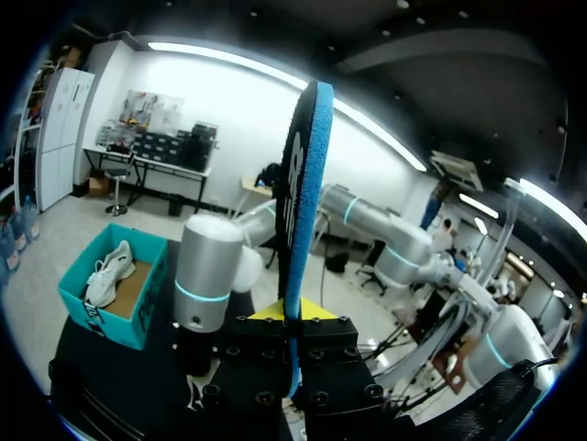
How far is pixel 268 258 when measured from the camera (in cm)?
253.9

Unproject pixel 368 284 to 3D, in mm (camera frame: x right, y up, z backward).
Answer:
(1235, -983, -2975)

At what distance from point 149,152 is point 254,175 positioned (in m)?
1.729

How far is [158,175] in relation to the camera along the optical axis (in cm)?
253.7

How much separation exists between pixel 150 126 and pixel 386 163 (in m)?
4.496

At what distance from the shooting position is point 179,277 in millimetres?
253

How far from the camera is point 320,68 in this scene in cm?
229.6

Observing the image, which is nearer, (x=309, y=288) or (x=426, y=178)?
(x=309, y=288)

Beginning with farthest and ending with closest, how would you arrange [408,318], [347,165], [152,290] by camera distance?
1. [347,165]
2. [408,318]
3. [152,290]

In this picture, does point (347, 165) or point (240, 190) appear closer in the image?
point (240, 190)

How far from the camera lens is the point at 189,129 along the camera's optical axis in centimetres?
236.9

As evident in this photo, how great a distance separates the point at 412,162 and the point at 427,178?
0.913 m

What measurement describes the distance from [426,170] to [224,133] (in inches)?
172.58

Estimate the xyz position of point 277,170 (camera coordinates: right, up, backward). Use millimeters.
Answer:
(-272, 883, -3024)

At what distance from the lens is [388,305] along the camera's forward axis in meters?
2.577

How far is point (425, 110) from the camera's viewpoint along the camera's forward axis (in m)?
2.520

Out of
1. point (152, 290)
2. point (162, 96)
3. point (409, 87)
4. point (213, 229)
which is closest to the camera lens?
point (213, 229)

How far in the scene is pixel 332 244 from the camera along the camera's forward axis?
13.036ft

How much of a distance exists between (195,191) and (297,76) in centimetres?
237.7

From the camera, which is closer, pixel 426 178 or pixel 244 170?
pixel 244 170

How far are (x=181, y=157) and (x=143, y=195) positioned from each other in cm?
117.4

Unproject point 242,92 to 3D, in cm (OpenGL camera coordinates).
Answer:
(-80.2, 205.9, -241.3)

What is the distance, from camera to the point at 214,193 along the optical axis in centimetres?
298.3
